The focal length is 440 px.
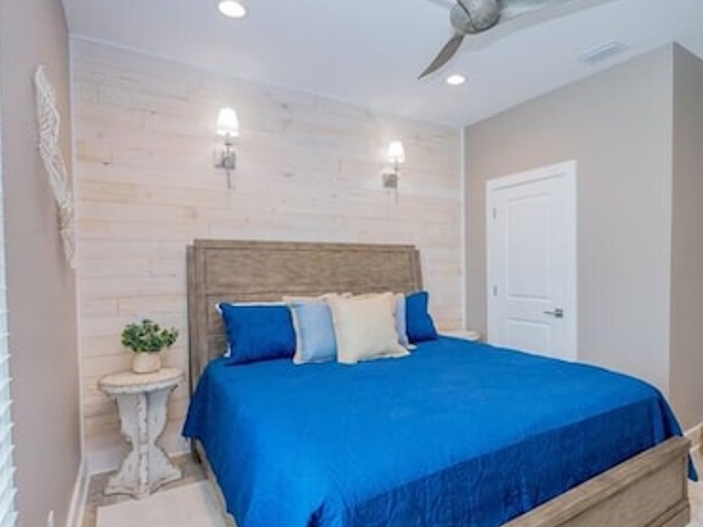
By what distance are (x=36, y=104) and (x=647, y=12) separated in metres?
2.95

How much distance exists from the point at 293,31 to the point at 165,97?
1.01 m

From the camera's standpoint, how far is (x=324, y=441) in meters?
1.44

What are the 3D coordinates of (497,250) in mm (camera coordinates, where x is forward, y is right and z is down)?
(3858, 1368, -116)

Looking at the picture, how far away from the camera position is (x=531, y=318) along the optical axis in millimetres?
3555

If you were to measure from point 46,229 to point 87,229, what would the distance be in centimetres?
108

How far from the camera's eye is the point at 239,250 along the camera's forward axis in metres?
3.21

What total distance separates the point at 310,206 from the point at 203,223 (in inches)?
31.5

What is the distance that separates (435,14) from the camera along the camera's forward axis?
7.98ft

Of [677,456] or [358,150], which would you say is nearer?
[677,456]

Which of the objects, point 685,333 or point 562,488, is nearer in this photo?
point 562,488

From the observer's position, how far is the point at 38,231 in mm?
1751

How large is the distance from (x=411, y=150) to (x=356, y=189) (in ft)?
2.37

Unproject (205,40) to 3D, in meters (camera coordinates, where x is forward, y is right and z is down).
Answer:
(2.86, -0.86, -1.36)

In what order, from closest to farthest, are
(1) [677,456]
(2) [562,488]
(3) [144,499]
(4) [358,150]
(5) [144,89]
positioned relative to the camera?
(2) [562,488] → (1) [677,456] → (3) [144,499] → (5) [144,89] → (4) [358,150]

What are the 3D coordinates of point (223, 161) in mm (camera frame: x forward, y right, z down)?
(3182, -845, -698)

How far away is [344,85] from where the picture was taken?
3404mm

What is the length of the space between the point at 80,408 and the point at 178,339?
648mm

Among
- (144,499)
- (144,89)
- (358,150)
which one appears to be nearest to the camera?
(144,499)

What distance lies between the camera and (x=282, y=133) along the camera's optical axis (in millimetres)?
3428

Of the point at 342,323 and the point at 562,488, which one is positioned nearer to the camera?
the point at 562,488

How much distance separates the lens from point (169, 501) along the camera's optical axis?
2482mm

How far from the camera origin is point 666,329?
2.59 metres
